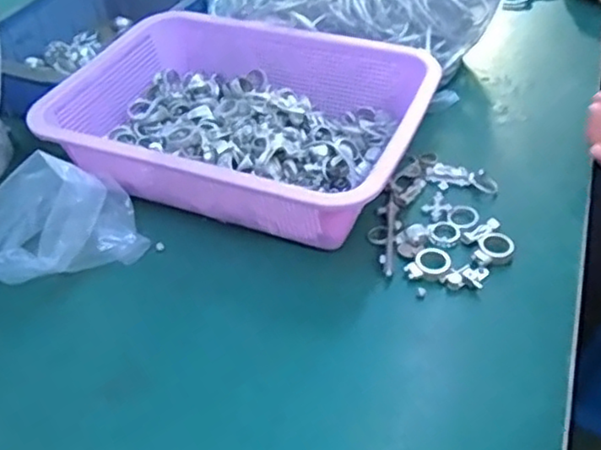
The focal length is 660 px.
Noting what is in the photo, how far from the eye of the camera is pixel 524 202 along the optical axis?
0.555 meters

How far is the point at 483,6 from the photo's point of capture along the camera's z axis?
68.5 cm

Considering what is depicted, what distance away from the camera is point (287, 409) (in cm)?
42.3

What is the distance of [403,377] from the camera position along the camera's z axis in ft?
1.429

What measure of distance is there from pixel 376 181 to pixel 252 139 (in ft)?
0.461

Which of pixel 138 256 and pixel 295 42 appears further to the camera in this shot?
pixel 295 42

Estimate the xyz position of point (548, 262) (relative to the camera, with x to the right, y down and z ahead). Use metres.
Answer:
(0.186, 0.028, 0.500)

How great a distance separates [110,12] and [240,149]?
353 millimetres

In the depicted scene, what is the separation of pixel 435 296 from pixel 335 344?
0.083 m

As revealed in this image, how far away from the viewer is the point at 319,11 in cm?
66.9

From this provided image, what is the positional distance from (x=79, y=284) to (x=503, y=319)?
0.312 meters

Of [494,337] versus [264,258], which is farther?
[264,258]

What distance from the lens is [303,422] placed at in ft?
1.367

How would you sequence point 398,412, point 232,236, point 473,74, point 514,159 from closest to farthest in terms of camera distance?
point 398,412 < point 232,236 < point 514,159 < point 473,74

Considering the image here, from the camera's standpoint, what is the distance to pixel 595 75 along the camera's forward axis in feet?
2.297

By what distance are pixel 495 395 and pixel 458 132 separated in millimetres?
283

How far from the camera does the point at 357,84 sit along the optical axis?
616 mm

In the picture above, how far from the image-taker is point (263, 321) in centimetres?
47.3

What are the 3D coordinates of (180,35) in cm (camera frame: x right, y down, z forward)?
(-11.9, -18.7, 65.0)

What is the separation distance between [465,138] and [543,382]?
266mm

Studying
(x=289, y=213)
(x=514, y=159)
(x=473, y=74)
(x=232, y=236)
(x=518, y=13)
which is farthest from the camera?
(x=518, y=13)

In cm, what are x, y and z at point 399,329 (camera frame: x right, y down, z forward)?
(6.9, 7.3, 46.4)

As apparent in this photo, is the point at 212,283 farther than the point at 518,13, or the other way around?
the point at 518,13
